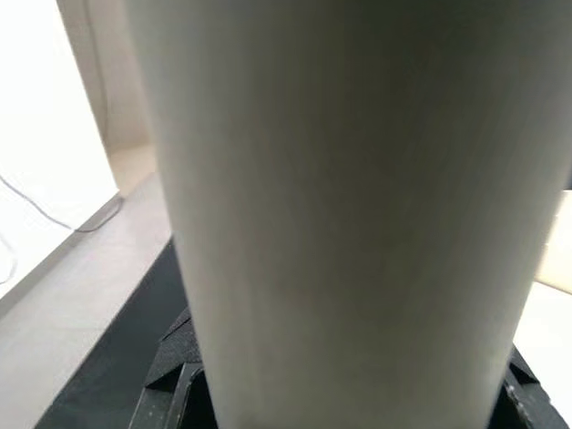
What's the camera's distance to the spot at pixel [531, 71], in centimeters?
I'd estimate 3.8 cm.

depth from camera for the spot at pixel [338, 376]
[centimeters]
It's roughly 5.5 cm from the lens.

Report the depth value at the spot at pixel [546, 43]. [centimeters]
It's about 3.7 cm away.

Depth of the spot at pixel [235, 288] from the viewer, in centimeters?
5.2 cm from the camera.

I'd like the distance from the camera to the spot at pixel [546, 111]. [centimeters]
That's 4.0 cm.

Depth estimate for the spot at pixel [220, 156], please. [centimeters]
4.4 cm or so.

Estimate depth: the spot at pixel [319, 176]. [centimeters]
The depth is 4.1 cm.

For the log: distance between the spot at pixel [546, 111] and the spot at pixel [235, 288], in centimeters?
Around 4.3 cm.

